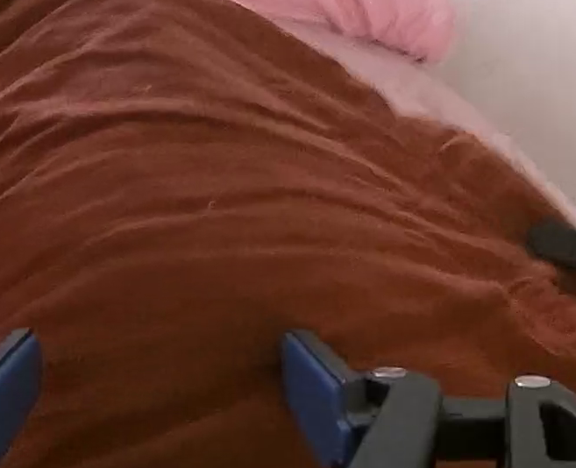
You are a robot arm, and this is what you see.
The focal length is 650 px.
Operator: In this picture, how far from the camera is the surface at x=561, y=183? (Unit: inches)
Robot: About 52.9 in
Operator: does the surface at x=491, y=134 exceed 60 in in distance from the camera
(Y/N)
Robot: N
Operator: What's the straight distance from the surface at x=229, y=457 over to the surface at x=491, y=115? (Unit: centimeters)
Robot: About 145.6 cm
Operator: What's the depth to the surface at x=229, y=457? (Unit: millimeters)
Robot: About 146 mm
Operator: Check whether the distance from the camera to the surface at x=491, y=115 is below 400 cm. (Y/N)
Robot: Y
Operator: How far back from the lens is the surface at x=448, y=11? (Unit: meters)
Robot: About 0.908 m
